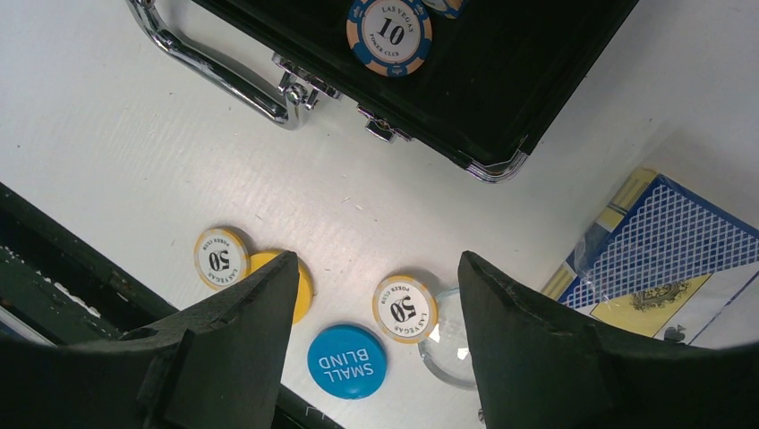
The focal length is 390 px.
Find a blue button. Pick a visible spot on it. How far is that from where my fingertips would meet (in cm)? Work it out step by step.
Where the fingertips would meet: pixel (378, 258), depth: about 14.9 cm
Blue button: pixel (346, 352), depth: about 23.6 cm
Ahead = object depth - fingertip depth = 23.6 - 14.9 = 8.7 cm
Right of the fingertips: about -2.0 cm
Down from the fingertips: about 6.8 cm
Straight-line distance = sqrt(ahead^2 + right^2 + down^2) = sqrt(8.7^2 + (-2.0)^2 + 6.8^2) = 11.2 cm
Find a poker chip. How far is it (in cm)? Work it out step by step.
Pixel: (388, 29)
Edge pixels: (347, 38), (431, 38)
Size in pixels = 431 - 347 = 84 px
Physical size: about 3.9 cm
Distance = focal length * physical size / size in pixels = 390 * 3.9 / 84 = 18.1 cm
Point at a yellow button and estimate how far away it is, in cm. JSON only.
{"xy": [307, 295], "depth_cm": 23.2}
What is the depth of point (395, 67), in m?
0.174
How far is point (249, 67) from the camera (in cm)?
21.0
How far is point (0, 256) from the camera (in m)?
0.268
